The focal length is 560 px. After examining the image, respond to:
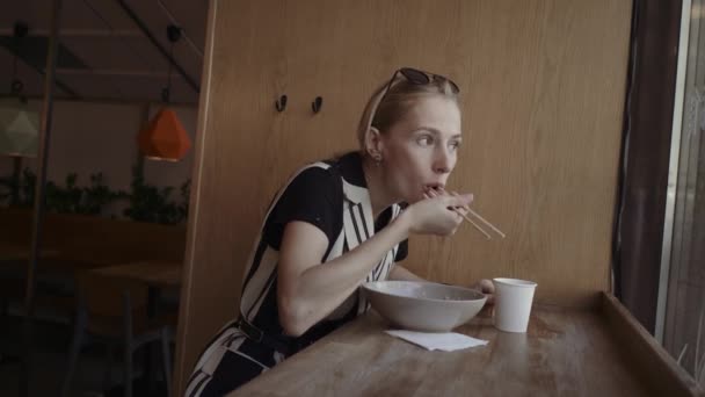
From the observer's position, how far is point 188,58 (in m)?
5.59

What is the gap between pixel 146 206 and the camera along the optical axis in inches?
236

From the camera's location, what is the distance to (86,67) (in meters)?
6.18

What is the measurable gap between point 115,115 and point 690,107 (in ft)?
22.7

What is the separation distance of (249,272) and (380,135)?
17.6 inches

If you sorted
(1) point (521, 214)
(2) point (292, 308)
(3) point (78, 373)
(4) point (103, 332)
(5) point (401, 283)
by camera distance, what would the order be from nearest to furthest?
(2) point (292, 308) < (5) point (401, 283) < (1) point (521, 214) < (4) point (103, 332) < (3) point (78, 373)

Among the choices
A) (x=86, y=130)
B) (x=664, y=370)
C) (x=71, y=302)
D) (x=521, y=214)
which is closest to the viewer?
(x=664, y=370)

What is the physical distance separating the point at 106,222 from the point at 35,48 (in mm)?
1983

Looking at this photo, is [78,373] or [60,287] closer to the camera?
[78,373]

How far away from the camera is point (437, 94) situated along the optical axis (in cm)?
134

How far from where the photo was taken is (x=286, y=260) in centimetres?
109

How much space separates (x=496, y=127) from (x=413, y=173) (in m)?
0.56

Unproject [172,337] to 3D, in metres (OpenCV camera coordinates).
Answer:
(-1.40, 1.07, 4.36)

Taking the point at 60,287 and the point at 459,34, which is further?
the point at 60,287

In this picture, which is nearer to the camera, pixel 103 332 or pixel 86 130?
pixel 103 332

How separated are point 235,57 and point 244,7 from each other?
18 centimetres

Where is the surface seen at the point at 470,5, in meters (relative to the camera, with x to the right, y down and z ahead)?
(0.37, -0.61, 1.79)

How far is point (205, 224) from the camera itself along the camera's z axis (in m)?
2.03

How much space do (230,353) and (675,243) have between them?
1.29 meters

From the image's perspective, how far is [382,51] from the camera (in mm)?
1859

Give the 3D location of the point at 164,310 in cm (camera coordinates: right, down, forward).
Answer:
(-168, 100, 502)

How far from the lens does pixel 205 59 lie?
2062 mm

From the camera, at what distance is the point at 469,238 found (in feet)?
5.88
